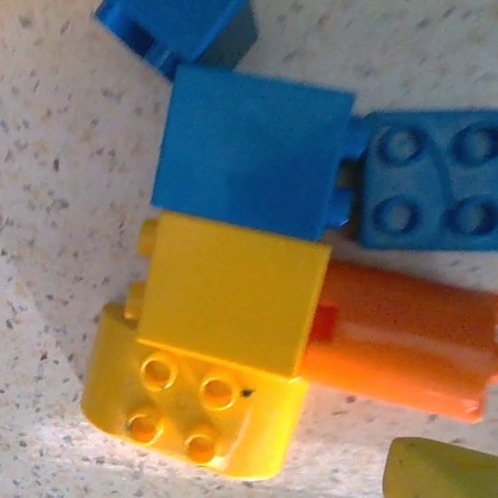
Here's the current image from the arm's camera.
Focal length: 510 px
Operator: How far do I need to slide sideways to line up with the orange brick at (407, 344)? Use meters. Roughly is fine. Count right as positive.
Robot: 0.05
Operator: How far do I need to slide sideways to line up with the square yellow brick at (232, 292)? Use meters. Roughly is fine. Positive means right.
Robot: 0.01
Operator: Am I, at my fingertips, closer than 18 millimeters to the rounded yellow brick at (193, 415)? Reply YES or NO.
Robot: NO.
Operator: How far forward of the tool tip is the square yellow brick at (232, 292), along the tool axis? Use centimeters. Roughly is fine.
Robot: 3
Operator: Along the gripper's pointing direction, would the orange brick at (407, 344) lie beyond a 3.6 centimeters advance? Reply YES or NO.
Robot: NO.
